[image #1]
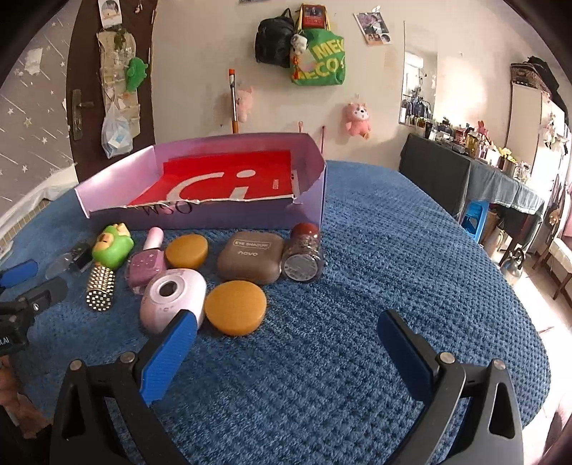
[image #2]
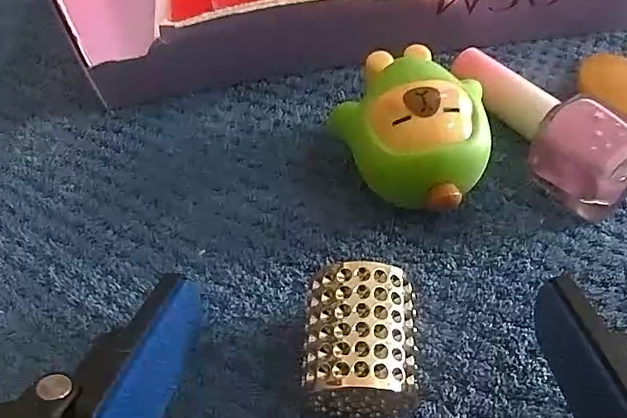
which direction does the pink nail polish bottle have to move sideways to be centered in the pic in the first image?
right
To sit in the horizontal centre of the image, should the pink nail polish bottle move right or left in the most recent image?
left
